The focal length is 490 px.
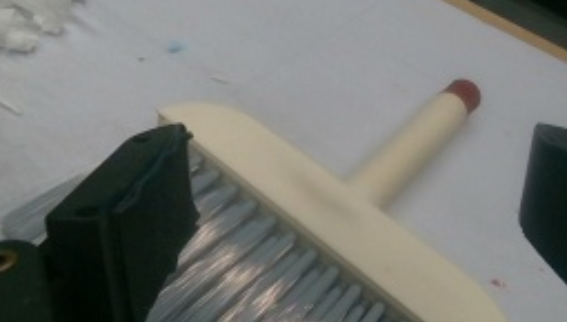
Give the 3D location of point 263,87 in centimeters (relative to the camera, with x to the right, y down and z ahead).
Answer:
(-1.0, -4.0, 26.4)

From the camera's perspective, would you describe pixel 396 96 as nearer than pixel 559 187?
No

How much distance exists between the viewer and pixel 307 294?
0.168m

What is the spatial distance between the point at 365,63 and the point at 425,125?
2.94 inches

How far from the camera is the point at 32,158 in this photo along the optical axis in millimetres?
193

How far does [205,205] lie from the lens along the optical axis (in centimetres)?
18.2

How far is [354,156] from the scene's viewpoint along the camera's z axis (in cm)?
24.1

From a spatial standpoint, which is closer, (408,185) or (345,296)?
(345,296)

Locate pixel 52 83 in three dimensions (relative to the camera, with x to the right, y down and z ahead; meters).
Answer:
(-0.104, -0.036, 0.225)

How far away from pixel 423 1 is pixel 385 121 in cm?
20.5

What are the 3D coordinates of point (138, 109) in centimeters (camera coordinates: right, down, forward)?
(-6.6, -2.4, 22.7)

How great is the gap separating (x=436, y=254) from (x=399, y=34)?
22.5 centimetres

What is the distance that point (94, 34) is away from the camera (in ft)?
0.853

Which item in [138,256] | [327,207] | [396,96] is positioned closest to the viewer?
[138,256]

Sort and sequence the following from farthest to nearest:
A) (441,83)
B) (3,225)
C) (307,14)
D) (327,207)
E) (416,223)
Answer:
(307,14), (441,83), (416,223), (327,207), (3,225)

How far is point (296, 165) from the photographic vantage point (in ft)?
0.638

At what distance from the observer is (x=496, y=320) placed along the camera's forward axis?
0.164 m

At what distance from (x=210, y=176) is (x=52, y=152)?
65 mm

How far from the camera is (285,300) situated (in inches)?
6.54

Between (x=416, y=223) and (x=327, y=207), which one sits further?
(x=416, y=223)

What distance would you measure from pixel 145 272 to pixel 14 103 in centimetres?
16.6

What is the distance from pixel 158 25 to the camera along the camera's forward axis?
282 mm
